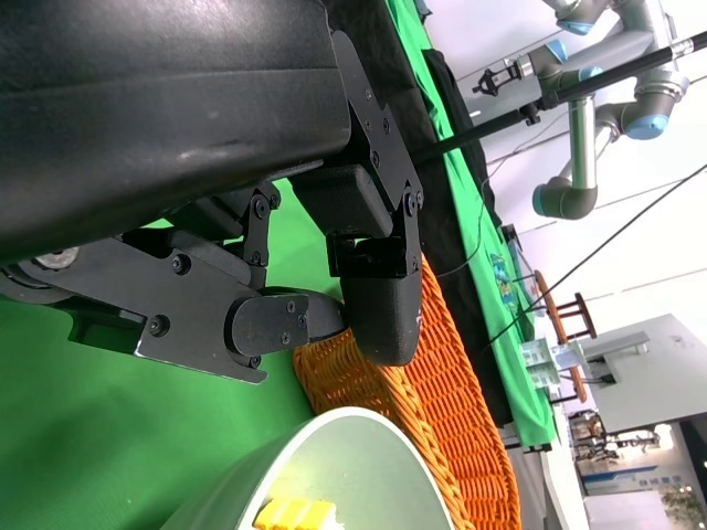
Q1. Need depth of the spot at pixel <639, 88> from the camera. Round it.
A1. The spot at pixel <639, 88> sits about 55in away.

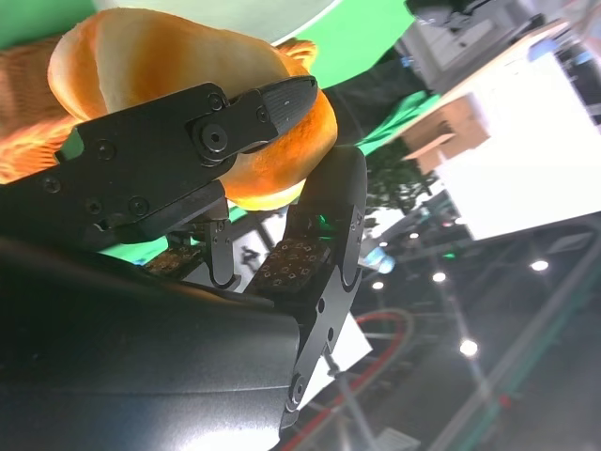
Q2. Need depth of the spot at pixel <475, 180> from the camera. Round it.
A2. The spot at pixel <475, 180> sits about 100in away.

